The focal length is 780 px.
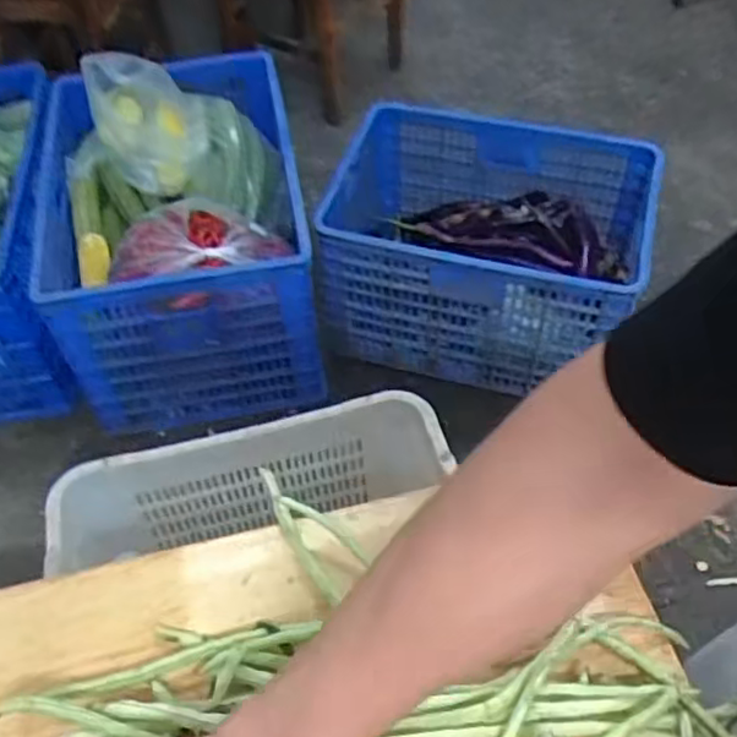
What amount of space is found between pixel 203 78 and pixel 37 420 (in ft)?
2.789

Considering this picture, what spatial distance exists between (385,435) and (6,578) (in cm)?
75.0

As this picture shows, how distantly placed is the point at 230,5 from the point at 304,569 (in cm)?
225.6

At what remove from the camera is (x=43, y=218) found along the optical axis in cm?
146.2

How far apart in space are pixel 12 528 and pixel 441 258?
3.066 ft

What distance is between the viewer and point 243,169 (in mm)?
1620

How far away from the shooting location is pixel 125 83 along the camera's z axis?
4.806 feet

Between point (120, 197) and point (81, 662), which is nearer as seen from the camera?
point (81, 662)

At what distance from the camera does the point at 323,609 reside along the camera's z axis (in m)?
0.567

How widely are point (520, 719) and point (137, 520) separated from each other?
94.2 cm

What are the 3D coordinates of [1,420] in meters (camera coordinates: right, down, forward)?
(-0.744, 0.106, 1.591)

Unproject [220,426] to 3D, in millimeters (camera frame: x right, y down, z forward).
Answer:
(-304, 120, 1616)

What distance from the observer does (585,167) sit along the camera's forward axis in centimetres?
162.3

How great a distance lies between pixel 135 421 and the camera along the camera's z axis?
155.0 cm

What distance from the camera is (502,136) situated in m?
1.579

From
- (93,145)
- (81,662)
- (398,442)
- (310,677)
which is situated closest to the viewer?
(310,677)

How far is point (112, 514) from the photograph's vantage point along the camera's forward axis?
1274 millimetres

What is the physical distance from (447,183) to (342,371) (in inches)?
18.52

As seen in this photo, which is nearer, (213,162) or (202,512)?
(202,512)

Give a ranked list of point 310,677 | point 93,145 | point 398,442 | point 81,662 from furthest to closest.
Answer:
1. point 93,145
2. point 398,442
3. point 81,662
4. point 310,677

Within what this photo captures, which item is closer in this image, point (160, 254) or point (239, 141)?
point (160, 254)

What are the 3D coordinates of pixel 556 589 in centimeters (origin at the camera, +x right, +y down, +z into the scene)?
(7.6, 9.0, 31.8)

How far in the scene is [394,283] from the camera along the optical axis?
58.52 inches
